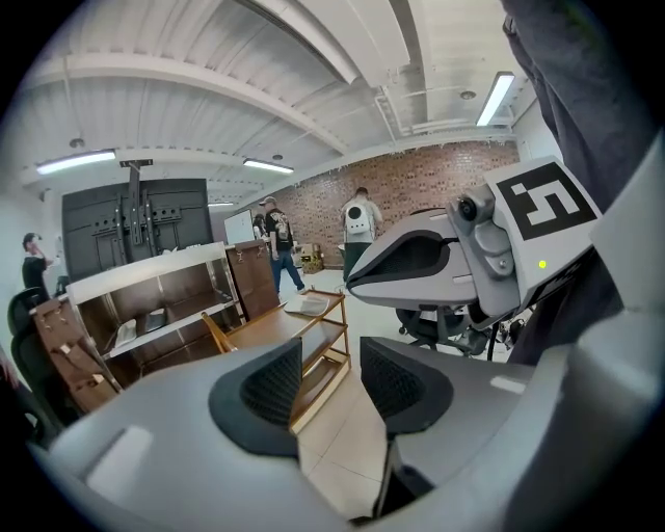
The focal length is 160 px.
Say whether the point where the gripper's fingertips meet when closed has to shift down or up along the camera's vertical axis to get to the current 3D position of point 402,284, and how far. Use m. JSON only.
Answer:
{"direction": "up", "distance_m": 0.038}

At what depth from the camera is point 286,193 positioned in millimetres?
4363

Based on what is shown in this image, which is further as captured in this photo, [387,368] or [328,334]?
[328,334]

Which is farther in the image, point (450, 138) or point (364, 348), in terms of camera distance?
point (450, 138)

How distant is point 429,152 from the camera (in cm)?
235.4

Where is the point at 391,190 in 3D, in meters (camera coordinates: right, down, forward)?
(1.196, -1.496, 2.933)

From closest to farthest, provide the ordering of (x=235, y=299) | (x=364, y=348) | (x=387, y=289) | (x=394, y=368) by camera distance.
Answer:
(x=394, y=368), (x=364, y=348), (x=387, y=289), (x=235, y=299)

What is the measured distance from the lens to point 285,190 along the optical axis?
4355 mm

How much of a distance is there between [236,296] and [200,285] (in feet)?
1.475

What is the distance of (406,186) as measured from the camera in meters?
2.757

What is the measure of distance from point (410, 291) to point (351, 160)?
3886mm

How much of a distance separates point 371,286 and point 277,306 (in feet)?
3.147

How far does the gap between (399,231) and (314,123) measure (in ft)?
9.800

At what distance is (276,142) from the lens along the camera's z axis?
2.555 m

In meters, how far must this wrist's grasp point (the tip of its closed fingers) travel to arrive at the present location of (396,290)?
0.053

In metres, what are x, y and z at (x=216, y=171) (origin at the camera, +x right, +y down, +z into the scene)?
(-2.760, -2.193, 2.928)

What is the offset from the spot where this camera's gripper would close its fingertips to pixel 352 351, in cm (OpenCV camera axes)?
(16.7, 71.1, 114.4)

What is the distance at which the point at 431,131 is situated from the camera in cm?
209.5

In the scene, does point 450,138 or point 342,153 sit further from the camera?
point 342,153

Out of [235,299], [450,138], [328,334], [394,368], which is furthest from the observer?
[450,138]

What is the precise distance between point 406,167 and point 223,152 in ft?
11.898

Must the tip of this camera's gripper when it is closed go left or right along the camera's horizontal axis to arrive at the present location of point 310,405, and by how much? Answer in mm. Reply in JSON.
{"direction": "left", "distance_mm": 139}

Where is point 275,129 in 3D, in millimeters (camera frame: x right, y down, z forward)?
(-974, -2315, 2127)

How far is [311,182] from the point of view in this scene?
151.64 inches

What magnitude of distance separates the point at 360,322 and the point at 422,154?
3215 millimetres

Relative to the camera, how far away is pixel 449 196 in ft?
7.889

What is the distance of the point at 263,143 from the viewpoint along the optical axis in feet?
8.148
